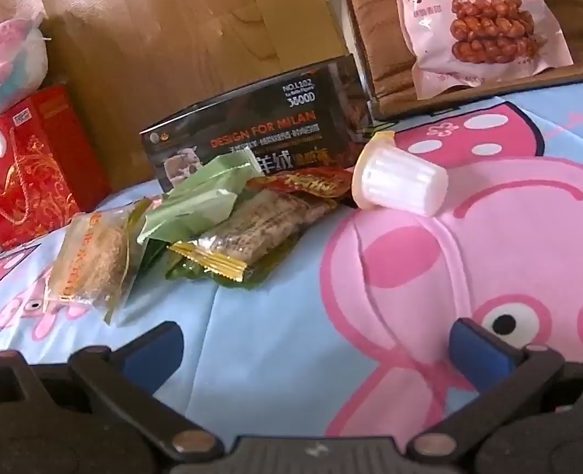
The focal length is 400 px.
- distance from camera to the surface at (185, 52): 529 millimeters
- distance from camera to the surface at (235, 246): 226 millimeters
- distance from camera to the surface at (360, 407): 141 millimeters
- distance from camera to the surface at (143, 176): 626 millimeters
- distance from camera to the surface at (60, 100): 531 millimeters
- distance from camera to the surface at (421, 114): 404 millimeters
